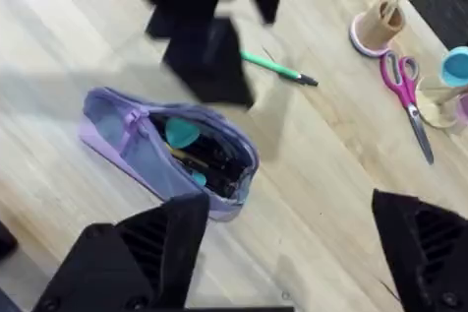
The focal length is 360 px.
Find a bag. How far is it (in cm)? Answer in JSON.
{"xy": [128, 124], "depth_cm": 38.0}
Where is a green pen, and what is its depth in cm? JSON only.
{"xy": [287, 73], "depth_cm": 55.5}
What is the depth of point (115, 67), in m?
0.478
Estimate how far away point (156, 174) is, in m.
0.408
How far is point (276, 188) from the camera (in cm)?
51.9
